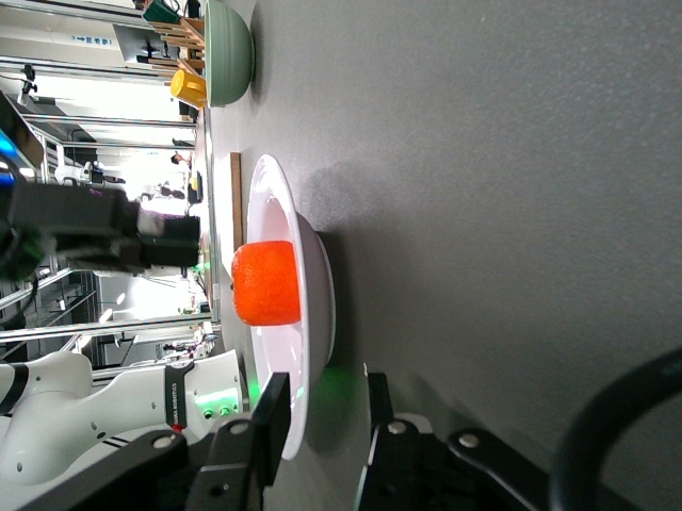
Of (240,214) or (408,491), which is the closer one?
(408,491)

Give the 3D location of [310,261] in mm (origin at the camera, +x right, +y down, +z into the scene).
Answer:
(-19, 2, 233)

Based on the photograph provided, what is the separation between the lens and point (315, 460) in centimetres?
33.1

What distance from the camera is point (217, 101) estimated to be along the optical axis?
1.783 ft

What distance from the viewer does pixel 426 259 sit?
165 millimetres

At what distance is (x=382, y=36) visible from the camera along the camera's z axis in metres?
0.193

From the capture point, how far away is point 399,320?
0.189 metres

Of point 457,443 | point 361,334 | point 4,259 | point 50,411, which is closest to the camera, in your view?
point 457,443

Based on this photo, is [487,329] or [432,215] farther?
[432,215]

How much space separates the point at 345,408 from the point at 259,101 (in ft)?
1.295

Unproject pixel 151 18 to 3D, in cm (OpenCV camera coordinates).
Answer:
(-49.7, -61.7, 105.5)

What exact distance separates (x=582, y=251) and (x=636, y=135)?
0.028 metres

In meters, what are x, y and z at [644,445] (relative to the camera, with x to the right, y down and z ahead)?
(0.065, 0.041, 0.088)

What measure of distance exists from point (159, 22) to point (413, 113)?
1142 millimetres

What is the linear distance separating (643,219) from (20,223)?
39.0cm

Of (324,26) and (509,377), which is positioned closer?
(509,377)

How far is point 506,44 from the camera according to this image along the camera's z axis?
0.392 feet

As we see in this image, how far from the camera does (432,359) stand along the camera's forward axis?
0.164 meters

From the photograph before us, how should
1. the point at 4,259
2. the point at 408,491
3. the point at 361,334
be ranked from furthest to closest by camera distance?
the point at 4,259 > the point at 361,334 > the point at 408,491

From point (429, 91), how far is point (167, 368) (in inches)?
31.35

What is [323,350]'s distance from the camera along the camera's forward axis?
25.2cm

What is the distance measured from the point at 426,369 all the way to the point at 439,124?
0.097 meters

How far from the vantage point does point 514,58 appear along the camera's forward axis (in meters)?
0.117
